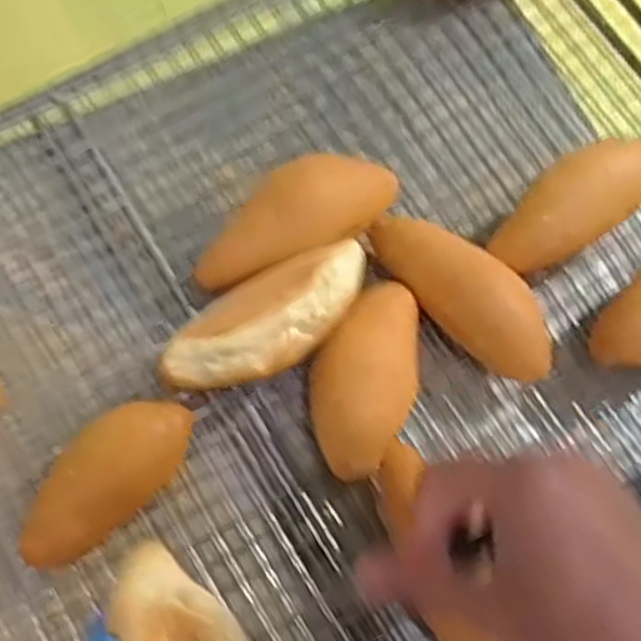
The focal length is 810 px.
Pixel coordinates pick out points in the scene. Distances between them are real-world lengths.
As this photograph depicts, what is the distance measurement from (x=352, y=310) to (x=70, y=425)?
0.699 feet

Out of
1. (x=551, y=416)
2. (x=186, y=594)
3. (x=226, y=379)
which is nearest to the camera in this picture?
(x=186, y=594)

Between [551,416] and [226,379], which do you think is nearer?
[226,379]

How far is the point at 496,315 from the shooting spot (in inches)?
22.82

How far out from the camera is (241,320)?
56.9 centimetres

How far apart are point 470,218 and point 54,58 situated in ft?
5.294

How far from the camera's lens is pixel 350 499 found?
0.542 m

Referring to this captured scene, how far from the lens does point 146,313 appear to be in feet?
1.948

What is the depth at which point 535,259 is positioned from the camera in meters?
0.619

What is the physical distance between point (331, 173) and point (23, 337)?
0.818ft

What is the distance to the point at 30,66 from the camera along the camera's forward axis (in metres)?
1.986

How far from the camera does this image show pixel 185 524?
53.2cm

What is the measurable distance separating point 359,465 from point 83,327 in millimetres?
226

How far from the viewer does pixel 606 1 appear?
29.71 inches

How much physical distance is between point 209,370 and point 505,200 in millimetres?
287

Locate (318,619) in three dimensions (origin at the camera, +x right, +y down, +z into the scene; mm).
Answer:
(-2, 199, 513)

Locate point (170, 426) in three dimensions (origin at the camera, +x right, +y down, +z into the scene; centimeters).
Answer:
(-9.8, 7.0, 51.4)

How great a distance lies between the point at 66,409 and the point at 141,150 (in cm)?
21.4

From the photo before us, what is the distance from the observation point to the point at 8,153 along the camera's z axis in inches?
25.17

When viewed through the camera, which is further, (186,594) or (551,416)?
(551,416)

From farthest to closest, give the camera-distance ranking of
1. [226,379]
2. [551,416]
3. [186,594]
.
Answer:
[551,416], [226,379], [186,594]

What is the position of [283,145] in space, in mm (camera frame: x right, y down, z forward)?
(-34, -128, 665)
